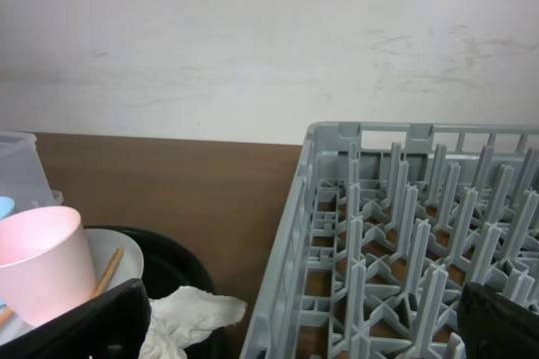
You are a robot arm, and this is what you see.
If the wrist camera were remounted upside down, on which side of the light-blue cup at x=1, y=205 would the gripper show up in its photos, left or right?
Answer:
left
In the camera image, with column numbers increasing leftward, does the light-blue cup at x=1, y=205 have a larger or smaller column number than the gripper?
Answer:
larger
